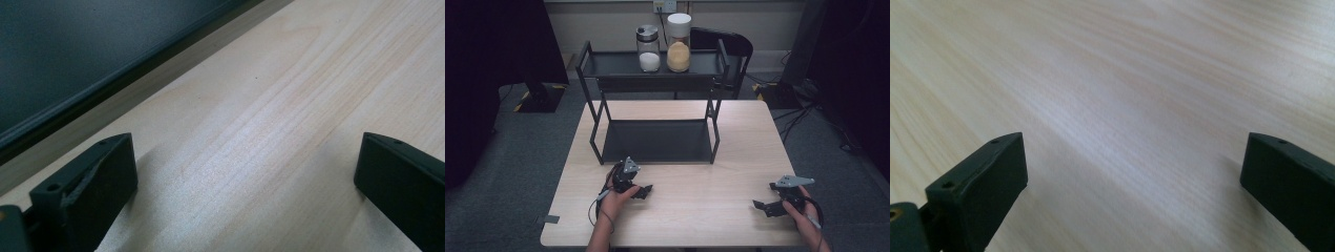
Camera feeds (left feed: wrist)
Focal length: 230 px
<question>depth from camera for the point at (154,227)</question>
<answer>around 10.9 cm</answer>
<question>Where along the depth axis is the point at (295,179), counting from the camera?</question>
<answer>around 11.5 cm</answer>
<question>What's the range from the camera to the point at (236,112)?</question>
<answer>around 13.3 cm</answer>
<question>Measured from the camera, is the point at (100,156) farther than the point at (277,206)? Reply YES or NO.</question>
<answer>NO</answer>
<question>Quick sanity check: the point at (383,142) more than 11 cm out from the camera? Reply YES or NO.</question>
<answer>NO</answer>
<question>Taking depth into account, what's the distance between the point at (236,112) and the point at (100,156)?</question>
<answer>around 7.9 cm</answer>
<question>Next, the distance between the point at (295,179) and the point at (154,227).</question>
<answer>around 7.3 cm</answer>
